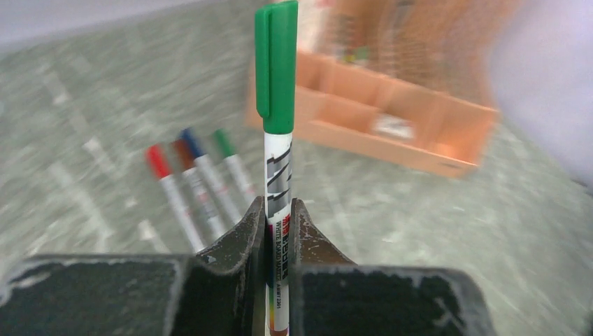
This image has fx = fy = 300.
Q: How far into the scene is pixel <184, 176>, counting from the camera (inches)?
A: 14
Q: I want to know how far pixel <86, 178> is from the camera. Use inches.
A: 12
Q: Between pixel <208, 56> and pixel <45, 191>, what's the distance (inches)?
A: 11
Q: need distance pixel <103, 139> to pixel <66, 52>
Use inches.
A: 6
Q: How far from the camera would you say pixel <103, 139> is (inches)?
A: 13
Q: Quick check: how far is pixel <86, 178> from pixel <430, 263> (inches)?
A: 16
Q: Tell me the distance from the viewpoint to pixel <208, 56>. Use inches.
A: 18
